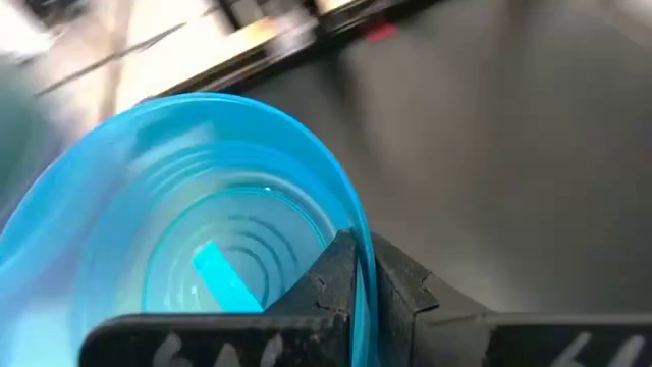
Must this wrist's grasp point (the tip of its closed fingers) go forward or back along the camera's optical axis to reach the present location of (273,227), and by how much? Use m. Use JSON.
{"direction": "forward", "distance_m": 0.044}

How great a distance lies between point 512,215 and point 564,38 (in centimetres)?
27.5

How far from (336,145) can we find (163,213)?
31.4 centimetres

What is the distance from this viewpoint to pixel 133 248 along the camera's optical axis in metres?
0.161

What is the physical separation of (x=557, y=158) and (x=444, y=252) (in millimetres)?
164

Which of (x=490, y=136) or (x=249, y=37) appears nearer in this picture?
(x=490, y=136)

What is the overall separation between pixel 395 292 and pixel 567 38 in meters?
0.523

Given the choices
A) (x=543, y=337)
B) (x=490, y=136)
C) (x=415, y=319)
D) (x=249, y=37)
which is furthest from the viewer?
(x=249, y=37)

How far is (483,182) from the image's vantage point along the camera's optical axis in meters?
0.367

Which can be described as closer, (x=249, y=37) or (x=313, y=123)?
(x=313, y=123)

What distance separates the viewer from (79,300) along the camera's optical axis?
5.95 inches

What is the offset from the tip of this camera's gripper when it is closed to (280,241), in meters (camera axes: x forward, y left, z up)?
(0.042, 0.032, -0.006)

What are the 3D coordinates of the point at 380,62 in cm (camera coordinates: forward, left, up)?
(50.9, -8.0, 19.1)

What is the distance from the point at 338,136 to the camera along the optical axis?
460 mm

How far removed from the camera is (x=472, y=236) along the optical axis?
1.124 ft

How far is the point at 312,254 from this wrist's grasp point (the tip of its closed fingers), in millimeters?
43

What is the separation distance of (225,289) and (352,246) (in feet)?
0.289

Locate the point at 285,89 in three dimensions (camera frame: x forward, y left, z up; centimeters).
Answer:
(54.1, 7.1, 15.9)

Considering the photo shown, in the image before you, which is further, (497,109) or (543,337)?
(497,109)

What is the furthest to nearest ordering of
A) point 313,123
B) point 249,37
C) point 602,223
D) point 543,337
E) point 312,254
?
point 249,37
point 313,123
point 602,223
point 312,254
point 543,337

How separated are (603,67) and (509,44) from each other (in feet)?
0.375

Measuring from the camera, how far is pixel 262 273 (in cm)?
15.1

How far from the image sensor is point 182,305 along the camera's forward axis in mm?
156

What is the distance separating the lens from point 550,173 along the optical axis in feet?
1.152

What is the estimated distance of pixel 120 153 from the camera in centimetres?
14.9

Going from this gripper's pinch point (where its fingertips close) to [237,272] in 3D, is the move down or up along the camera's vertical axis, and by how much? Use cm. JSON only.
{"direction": "down", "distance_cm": 2.1}

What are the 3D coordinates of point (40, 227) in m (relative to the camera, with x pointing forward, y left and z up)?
(0.144, 0.127, -0.018)
